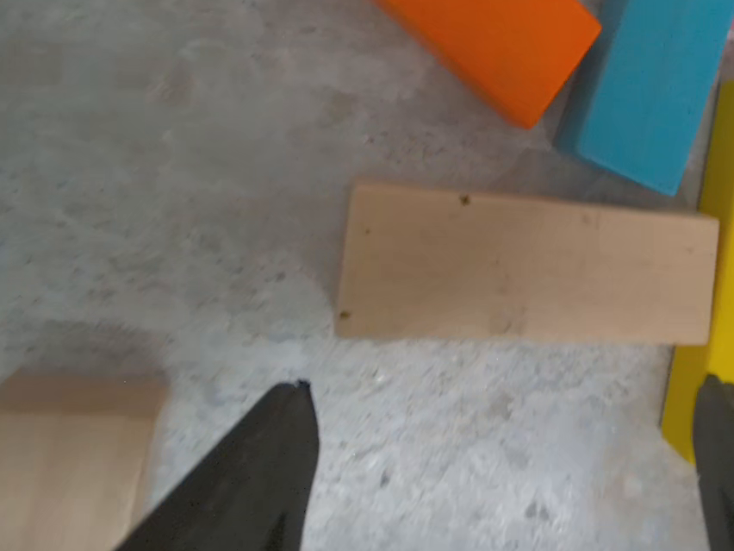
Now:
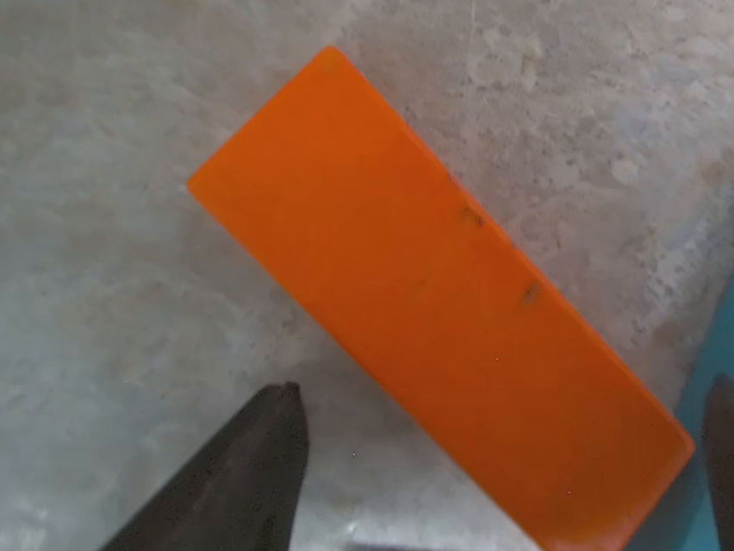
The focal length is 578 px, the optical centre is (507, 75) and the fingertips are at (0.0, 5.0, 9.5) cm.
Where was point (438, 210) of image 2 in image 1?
out of view
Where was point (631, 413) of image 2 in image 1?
[552, 0]
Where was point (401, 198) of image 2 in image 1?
out of view
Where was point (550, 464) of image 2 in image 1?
[492, 36]
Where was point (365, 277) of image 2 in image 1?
out of view
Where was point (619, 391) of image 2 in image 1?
out of view
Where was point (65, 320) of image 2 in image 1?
out of view
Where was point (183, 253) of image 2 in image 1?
out of view
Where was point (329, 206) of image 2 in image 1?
out of view
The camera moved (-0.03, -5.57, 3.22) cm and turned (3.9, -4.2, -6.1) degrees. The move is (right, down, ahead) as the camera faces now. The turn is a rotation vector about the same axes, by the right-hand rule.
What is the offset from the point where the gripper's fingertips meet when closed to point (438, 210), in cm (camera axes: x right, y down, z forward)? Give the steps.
Match in image 1: out of view, so can't triangulate
Depth ≈ 8.7 cm
Right of the camera = (x − centre x) × depth ÷ focal length = (438 − 507) × 8.7 ÷ 578 = -1.0 cm
Down from the camera = (y − centre y) × depth ÷ focal length = (210 − 75) × 8.7 ÷ 578 = 2.0 cm
From the fingertips = (right, down, depth) − fingertips = (-1.0, 2.0, 8.7) − (0.0, 5.0, 9.5) = (-1.0, -3.0, -0.8) cm
Would closing now pinch that exact spot? no
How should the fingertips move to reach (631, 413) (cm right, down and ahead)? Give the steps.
Match in image 1: (552, 0)
Lens distortion: small
Without the rotation = (552, 0) rotated by (-3.9, 4.2, 6.1) degrees = (600, 47)
Disparity in y = 47 − 413 = -366 px
Pixels from centre = 47 − 75 = -28 px
Depth = (focal length × move down − pixels from centre × move ahead) ÷ disparity = (578 × (-5.57) − (-28) × 3.22) ÷ (-366) = (-3219.46 − (-90.16)) ÷ (-366) = -3129.3 ÷ (-366) = 8.6 cm
Right of the camera ≈ 1.8 cm
Down from the camera ≈ 4.7 cm
From the fingertips = (right, down, depth) − fingertips = (1.8, 4.7, 8.6) − (0.0, 5.0, 9.5) = (1.8, -0.3, -0.9) cm
Would closing now pinch that exact spot? yes
